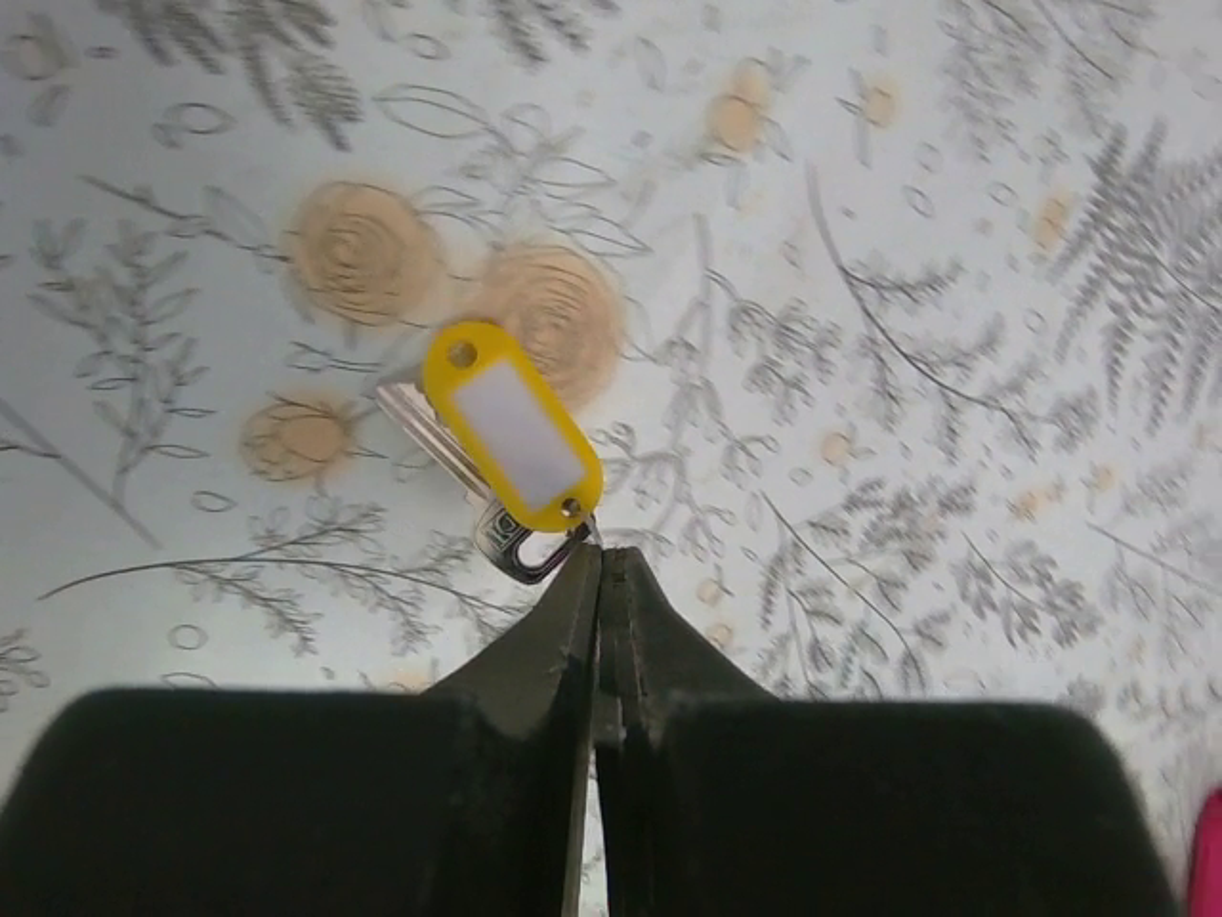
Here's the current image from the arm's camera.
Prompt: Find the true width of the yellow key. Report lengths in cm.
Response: roughly 2.0 cm

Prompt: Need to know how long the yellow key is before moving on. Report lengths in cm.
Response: roughly 4.7 cm

